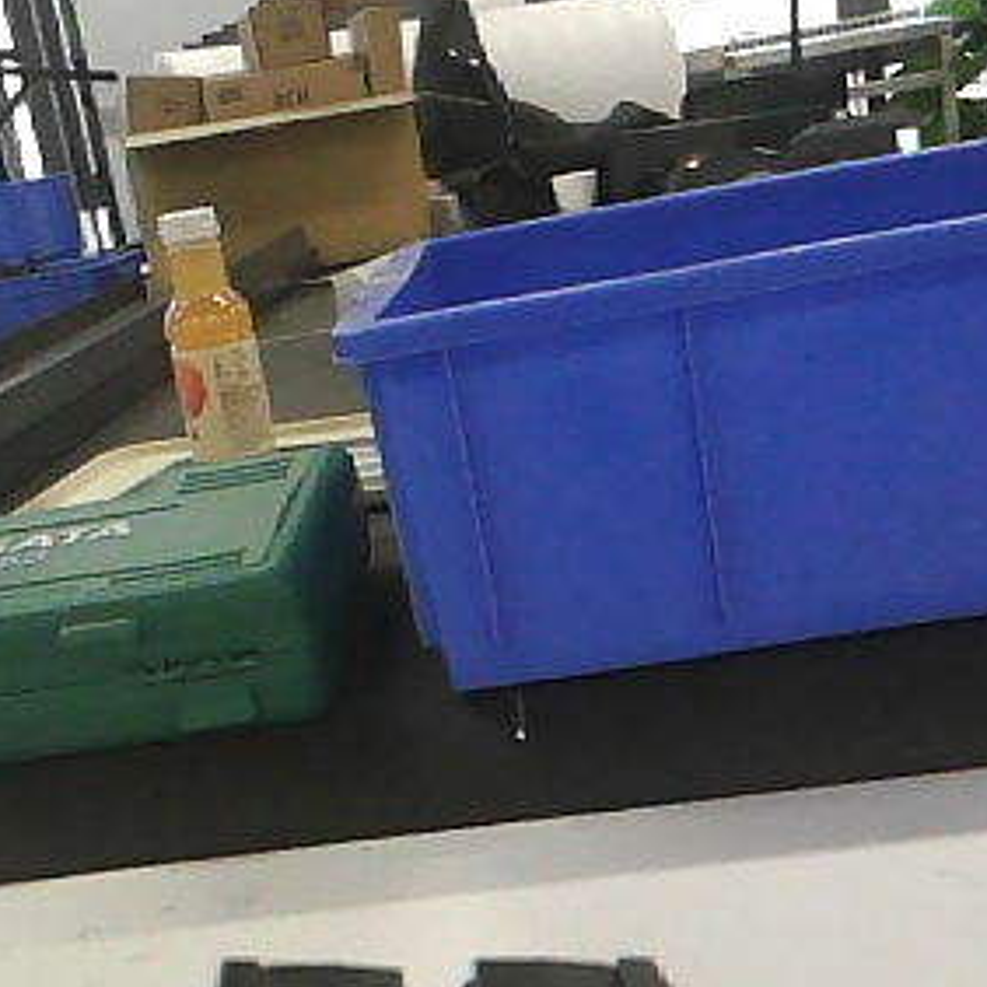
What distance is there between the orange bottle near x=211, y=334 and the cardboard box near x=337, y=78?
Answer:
1.604 metres.
